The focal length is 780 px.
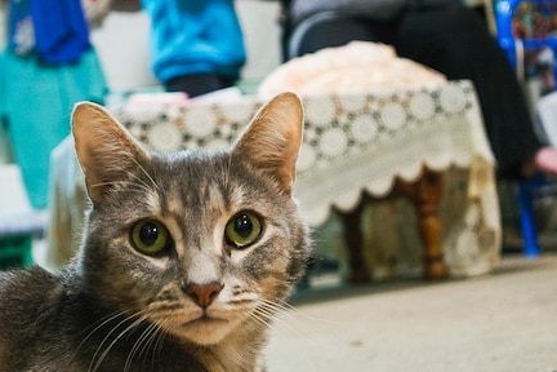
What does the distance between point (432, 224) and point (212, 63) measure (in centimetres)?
138

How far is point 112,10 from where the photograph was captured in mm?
4677

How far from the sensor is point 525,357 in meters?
1.36

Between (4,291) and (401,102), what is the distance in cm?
196

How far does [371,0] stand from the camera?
3.08 m

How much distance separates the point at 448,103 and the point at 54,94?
2521mm

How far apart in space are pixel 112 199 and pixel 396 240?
2.81 metres

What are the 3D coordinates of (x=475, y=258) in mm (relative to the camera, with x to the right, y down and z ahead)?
(717, 268, 2848)

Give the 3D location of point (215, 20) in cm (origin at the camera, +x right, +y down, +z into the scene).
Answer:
(-29, -76, 366)

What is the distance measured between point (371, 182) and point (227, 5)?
153cm

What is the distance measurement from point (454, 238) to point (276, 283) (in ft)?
7.19

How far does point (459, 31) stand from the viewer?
315 cm

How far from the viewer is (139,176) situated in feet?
2.81

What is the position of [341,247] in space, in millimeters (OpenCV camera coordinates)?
(285, 282, 3550)

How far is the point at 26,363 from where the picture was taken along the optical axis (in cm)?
76

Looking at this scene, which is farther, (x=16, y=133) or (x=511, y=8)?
(x=16, y=133)

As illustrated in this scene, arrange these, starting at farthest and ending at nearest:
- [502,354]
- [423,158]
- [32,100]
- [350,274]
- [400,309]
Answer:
[32,100], [350,274], [423,158], [400,309], [502,354]

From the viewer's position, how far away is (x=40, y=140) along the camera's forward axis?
14.5 feet

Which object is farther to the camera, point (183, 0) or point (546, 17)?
point (546, 17)

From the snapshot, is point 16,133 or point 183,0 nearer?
point 183,0

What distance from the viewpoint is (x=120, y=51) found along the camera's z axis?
15.4 ft

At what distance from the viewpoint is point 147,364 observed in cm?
78

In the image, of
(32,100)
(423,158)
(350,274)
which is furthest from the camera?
(32,100)
